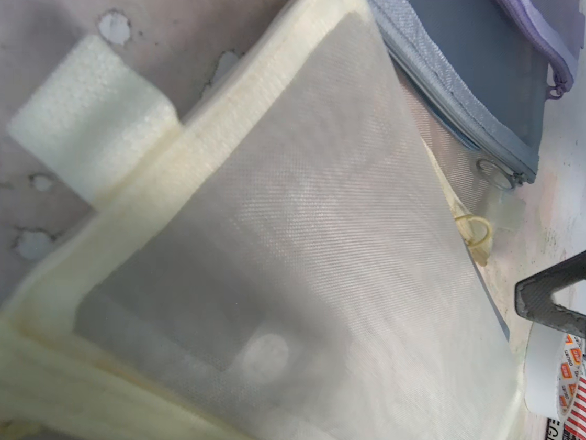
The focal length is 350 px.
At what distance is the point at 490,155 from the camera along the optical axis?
0.606 ft

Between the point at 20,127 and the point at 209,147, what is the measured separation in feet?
0.13

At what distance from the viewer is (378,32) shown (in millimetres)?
127

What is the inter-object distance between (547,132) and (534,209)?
6.2cm

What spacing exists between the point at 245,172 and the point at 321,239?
0.03 m

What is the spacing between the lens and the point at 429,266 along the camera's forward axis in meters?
0.17

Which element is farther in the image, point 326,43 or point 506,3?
point 506,3

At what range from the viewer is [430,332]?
0.17 meters

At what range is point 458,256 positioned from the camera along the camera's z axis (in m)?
0.19

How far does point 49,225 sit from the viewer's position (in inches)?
3.08

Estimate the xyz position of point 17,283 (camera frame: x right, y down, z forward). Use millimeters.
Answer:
(-56, 12, 75)

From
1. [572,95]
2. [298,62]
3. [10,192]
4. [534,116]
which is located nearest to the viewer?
[10,192]

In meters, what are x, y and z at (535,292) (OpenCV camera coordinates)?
(0.104, 0.029, 0.143)

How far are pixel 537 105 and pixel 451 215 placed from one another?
3.20 inches

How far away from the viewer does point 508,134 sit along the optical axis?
0.587 feet

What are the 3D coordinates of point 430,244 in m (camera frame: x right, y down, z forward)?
(0.066, 0.012, 0.165)

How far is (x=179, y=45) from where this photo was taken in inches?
3.76

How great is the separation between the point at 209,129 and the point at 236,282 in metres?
0.04

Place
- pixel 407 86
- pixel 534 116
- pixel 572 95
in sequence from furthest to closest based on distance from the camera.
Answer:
pixel 572 95
pixel 534 116
pixel 407 86

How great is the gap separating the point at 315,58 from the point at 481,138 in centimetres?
10.3

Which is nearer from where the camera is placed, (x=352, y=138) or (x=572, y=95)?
(x=352, y=138)

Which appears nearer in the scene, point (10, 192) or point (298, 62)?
point (10, 192)

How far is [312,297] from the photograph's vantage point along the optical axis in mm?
117
